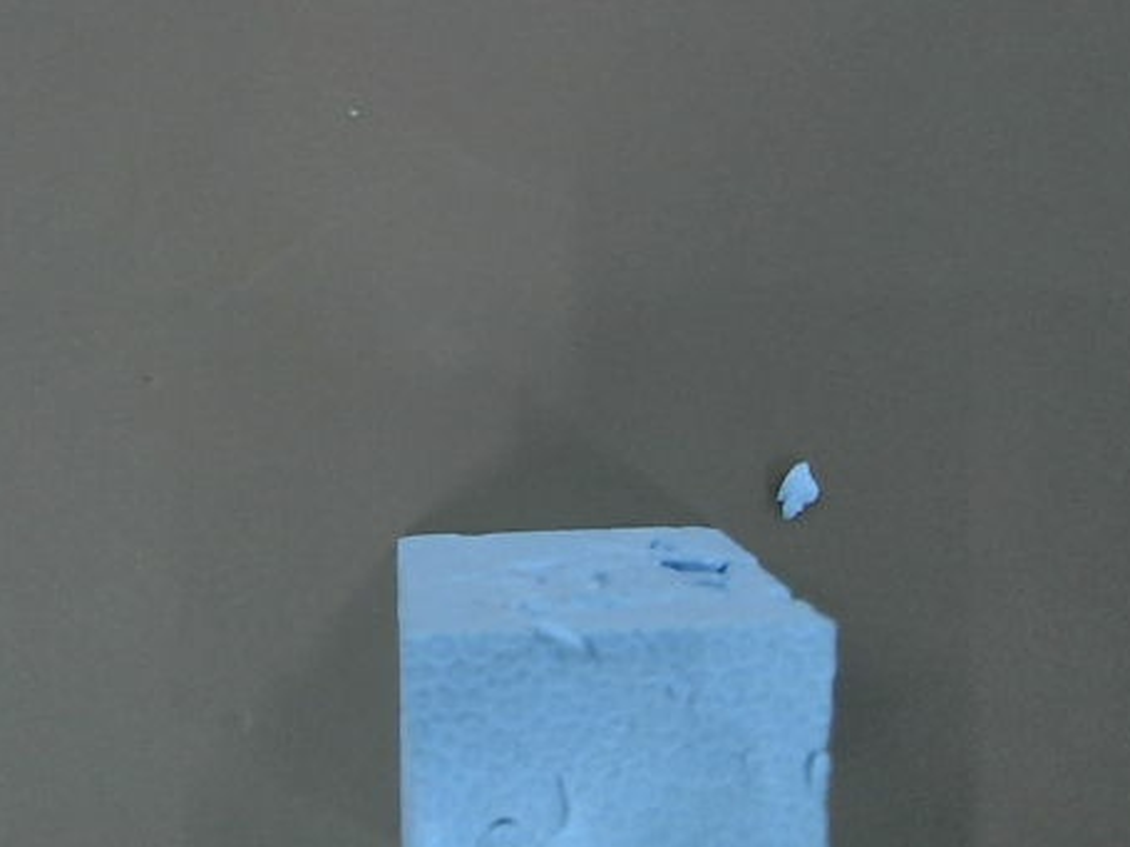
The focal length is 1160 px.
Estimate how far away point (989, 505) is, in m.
0.22
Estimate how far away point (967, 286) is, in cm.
21.9
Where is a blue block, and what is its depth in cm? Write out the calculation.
Position in the image: (619, 691)
Edge pixels: (403, 697), (830, 697)
Size in the image = 830 - 403 = 427 px
Real size ≈ 5.8 cm
Distance = focal length × real size / size in the image = 1160 × 5.8 / 427 = 15.8 cm
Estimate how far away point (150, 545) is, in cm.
21.8
